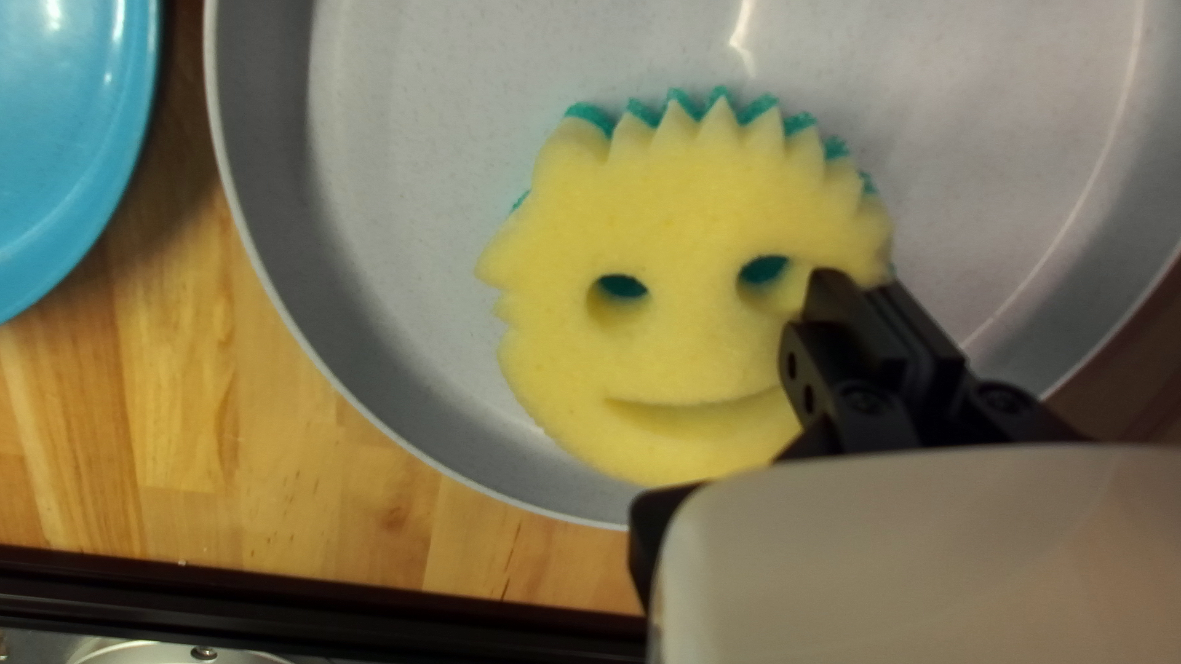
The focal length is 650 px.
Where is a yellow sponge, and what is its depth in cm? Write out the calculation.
Position in the image: (689, 222)
Edges: (572, 454), (778, 108)
Apparent size = √((778 − 572)² + (454 − 108)²) = 403 px
Real size ≈ 9.9 cm
Depth = focal length × real size ÷ apparent size = 650 × 9.9 ÷ 403 = 16.0 cm
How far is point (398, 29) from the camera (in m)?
0.160
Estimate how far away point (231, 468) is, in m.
0.233
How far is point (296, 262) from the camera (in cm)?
17.5
